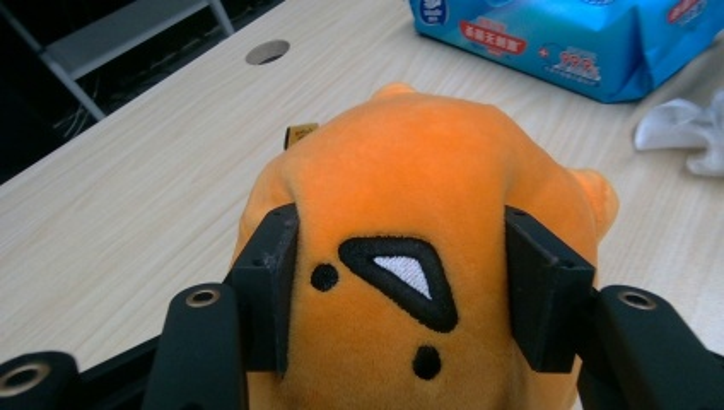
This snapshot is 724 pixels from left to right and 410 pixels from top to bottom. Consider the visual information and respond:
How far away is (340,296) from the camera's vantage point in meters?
0.084

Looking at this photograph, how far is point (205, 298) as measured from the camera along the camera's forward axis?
0.067 meters

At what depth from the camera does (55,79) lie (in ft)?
5.038

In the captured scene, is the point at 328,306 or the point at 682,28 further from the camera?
the point at 682,28

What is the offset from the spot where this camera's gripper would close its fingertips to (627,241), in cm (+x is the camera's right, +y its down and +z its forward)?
(12.1, 1.1, 6.8)

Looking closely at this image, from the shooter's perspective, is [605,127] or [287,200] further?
[605,127]

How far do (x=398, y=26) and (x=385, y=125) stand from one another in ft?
1.012

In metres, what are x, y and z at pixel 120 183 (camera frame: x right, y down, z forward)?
(-0.198, -0.018, 0.302)

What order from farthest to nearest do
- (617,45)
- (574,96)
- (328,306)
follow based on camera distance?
(574,96)
(617,45)
(328,306)

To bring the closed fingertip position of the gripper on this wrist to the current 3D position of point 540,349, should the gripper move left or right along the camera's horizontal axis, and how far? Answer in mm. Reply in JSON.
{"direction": "right", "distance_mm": 26}

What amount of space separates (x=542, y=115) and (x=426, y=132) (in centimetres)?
18.8

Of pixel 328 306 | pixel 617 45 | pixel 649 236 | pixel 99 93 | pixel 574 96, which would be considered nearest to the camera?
pixel 328 306

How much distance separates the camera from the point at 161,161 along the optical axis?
309 mm

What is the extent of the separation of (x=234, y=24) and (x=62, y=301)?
2041mm

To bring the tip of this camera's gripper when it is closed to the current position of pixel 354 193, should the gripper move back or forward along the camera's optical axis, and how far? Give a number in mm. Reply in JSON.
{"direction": "back", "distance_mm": 23}

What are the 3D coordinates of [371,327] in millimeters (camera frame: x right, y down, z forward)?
(2, 27, 83)

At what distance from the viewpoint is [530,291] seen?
0.078 metres

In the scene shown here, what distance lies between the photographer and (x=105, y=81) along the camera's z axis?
1776 mm

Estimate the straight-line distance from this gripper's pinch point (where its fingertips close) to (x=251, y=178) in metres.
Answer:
0.183

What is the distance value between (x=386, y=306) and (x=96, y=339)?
0.213 m

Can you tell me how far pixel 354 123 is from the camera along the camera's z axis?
10.4 centimetres

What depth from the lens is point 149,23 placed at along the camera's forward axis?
64.21 inches

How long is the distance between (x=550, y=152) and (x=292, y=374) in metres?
0.208

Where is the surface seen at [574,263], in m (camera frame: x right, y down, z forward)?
(0.040, 0.011, 0.070)

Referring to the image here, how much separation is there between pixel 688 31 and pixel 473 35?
131mm

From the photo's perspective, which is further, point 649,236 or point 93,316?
point 93,316

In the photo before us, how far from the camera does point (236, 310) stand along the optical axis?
63 millimetres
